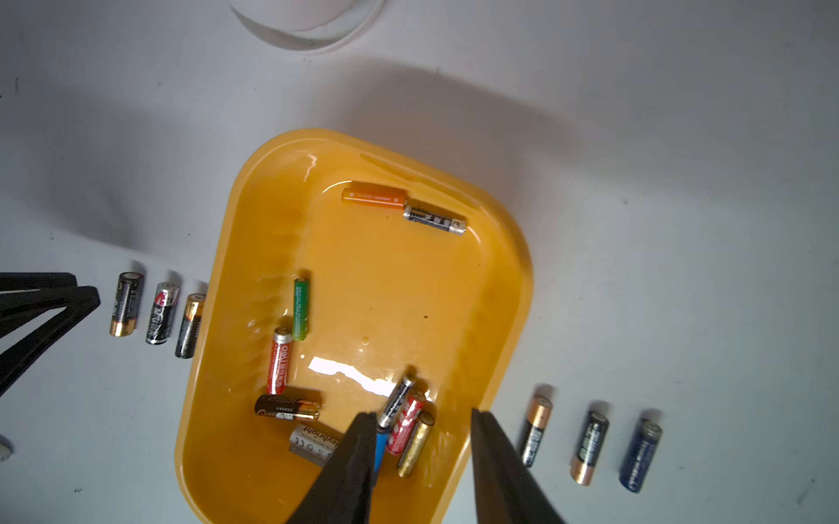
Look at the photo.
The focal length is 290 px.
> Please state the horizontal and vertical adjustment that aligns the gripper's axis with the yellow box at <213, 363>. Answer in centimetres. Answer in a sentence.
It's 12.4 cm to the left and 4.2 cm down.
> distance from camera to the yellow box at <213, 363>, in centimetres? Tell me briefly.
About 17.6 cm from the camera.
